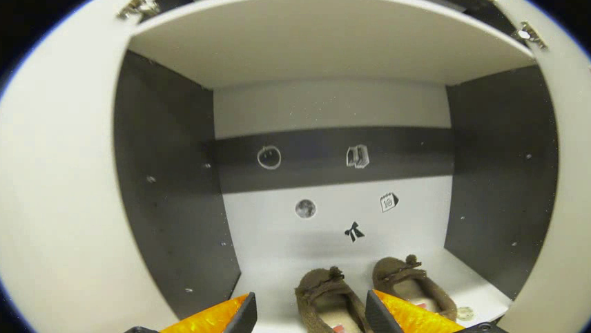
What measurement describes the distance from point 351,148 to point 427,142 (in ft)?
0.575

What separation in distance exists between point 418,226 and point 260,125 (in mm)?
417

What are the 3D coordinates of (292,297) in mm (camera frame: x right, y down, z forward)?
(-10, 280, 352)

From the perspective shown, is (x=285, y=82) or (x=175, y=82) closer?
(x=175, y=82)

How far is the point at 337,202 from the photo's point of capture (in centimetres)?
41.9

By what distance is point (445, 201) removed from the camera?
16.52 inches

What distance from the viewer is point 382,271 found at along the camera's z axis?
315 millimetres

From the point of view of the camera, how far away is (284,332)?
25.1cm

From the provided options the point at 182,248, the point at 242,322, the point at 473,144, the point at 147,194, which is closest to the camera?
the point at 242,322

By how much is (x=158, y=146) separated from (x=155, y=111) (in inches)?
1.80

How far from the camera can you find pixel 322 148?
1.352 feet

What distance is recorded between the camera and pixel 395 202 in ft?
1.378

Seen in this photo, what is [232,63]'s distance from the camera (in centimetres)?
25.6

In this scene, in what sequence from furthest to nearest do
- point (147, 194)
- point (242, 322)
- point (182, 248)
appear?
1. point (182, 248)
2. point (147, 194)
3. point (242, 322)

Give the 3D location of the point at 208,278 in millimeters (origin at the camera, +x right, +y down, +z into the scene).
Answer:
(-132, 180, 269)

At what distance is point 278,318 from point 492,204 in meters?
0.451

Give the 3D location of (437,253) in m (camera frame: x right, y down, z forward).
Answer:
(0.333, 0.221, 0.401)

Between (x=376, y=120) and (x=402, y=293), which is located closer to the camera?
(x=402, y=293)

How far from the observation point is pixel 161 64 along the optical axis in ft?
0.665

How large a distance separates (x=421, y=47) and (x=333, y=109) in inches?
8.86

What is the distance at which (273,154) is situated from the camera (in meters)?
0.410

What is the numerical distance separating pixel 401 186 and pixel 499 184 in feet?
0.681

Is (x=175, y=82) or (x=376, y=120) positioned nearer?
(x=175, y=82)
